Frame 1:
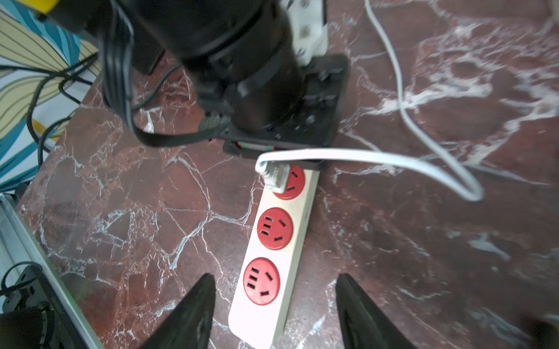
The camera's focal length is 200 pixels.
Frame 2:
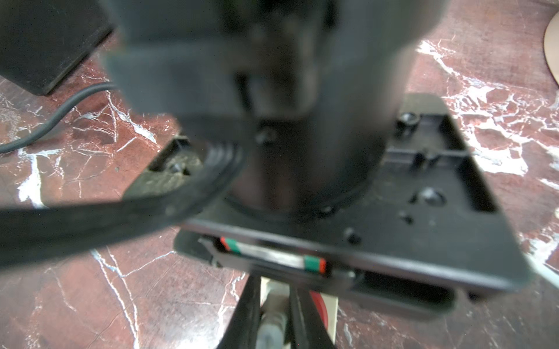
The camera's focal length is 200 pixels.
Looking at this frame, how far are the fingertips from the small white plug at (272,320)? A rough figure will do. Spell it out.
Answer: Three centimetres.
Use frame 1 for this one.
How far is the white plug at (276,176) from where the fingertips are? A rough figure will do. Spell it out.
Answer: Nine centimetres.
